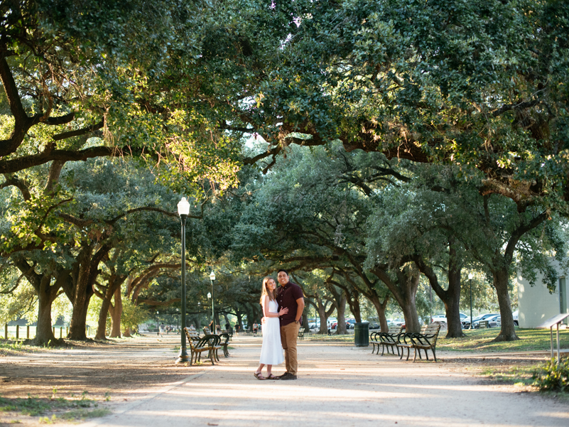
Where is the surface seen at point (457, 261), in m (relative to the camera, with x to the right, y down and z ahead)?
(6.99, 1.95, 22.34)

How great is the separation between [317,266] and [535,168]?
828 inches

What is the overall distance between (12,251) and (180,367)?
5113 mm

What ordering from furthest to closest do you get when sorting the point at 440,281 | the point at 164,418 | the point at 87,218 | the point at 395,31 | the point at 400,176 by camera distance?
the point at 440,281
the point at 400,176
the point at 87,218
the point at 395,31
the point at 164,418

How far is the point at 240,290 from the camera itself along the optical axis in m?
51.6

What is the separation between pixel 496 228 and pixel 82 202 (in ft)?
51.0

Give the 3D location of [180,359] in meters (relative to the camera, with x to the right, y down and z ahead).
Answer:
(-2.77, 3.89, 14.64)

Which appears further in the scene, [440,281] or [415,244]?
[440,281]

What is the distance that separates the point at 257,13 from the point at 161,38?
3.28 metres

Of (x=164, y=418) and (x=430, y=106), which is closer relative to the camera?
(x=164, y=418)

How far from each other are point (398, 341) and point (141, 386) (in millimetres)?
9103

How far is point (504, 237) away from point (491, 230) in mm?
3914

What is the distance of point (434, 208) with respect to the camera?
19.1 meters

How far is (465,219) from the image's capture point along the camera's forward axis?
18871 mm

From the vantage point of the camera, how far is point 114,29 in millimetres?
7918

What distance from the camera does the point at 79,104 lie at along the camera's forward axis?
10.0 metres

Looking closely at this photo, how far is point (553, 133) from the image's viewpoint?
1070 cm

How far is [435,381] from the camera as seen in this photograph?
9.27m

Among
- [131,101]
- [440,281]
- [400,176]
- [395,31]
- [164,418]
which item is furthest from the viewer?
[440,281]

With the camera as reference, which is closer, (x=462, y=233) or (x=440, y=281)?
(x=462, y=233)

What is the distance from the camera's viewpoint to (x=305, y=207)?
908 inches

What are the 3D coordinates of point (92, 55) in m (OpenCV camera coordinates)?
(-3.00, -2.48, 8.54)

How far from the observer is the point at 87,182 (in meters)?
22.5
